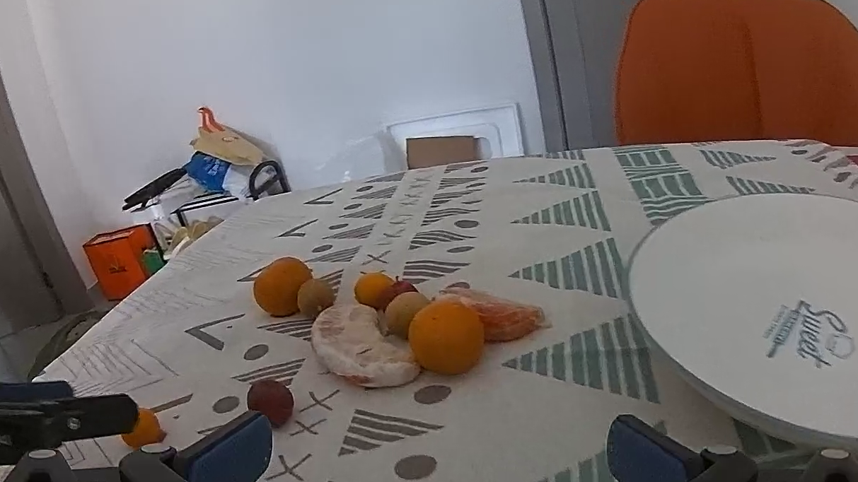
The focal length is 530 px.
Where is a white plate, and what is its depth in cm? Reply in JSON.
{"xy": [824, 319], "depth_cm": 22.2}
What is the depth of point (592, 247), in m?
0.344
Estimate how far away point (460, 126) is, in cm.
172.0
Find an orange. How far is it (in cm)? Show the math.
Position in the image: (447, 332)
Edges: (409, 338), (484, 338)
Size in the image = 484 - 409 = 75 px
Real size ≈ 3.8 cm
Depth = focal length × real size / size in the image = 530 × 3.8 / 75 = 26.9 cm
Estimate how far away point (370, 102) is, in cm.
175.8
